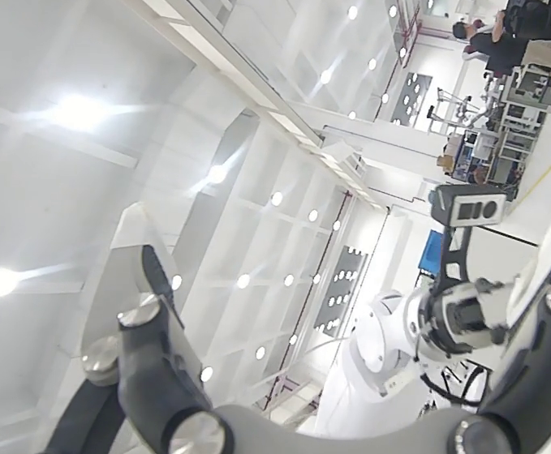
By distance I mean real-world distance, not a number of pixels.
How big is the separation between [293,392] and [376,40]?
6.794m

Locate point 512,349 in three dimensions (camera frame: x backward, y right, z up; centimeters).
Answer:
(-8.3, 5.3, -2.8)

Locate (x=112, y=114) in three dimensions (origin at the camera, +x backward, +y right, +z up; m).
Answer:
(-3.850, -1.548, 1.089)

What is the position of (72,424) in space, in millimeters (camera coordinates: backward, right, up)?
(-94, -44, -43)

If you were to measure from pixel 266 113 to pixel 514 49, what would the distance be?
10.266ft

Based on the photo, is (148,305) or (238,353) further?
(238,353)

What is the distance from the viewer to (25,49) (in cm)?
304.6

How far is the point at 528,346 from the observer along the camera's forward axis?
78 mm

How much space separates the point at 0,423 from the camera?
13.350ft

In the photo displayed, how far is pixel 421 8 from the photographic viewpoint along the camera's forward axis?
6.711 m

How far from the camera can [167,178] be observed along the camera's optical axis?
4576 millimetres

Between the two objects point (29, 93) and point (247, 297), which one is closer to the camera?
point (29, 93)

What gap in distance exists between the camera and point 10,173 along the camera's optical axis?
3.318 meters

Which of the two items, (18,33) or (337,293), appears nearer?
(18,33)

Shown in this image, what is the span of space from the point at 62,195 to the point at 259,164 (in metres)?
2.521

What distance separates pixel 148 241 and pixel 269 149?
5600 mm

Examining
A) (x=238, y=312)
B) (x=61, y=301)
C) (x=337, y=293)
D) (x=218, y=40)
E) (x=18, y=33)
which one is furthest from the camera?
(x=337, y=293)

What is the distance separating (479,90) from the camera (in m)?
5.977

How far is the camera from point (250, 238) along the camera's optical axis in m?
5.990

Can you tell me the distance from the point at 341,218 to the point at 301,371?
9.958 ft

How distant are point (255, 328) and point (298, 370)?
159.3 centimetres

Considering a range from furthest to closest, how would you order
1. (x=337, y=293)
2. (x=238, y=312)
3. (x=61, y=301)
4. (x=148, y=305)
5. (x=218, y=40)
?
(x=337, y=293) > (x=238, y=312) > (x=61, y=301) > (x=218, y=40) > (x=148, y=305)

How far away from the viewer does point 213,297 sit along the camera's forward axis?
5.709 m
